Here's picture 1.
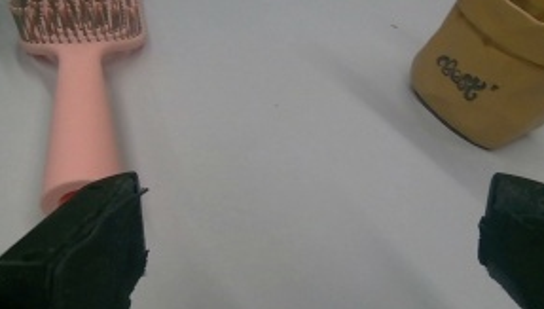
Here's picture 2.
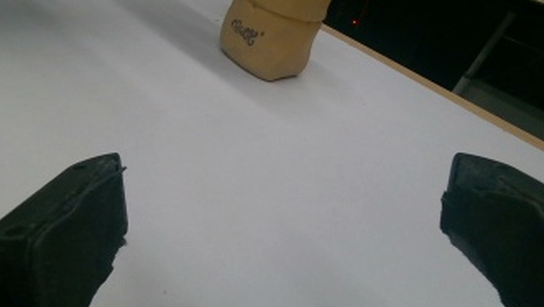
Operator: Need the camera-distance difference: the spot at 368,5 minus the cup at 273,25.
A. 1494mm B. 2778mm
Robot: A
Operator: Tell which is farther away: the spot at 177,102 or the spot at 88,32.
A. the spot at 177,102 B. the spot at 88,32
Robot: B
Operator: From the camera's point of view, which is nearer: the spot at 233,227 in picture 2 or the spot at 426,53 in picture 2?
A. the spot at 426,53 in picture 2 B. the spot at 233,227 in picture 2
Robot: B
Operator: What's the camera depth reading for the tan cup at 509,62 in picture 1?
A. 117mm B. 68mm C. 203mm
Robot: C
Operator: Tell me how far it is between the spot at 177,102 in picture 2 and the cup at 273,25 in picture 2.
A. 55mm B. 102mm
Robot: B
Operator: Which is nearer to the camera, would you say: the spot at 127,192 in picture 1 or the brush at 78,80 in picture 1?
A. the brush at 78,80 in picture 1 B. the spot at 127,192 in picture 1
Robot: B
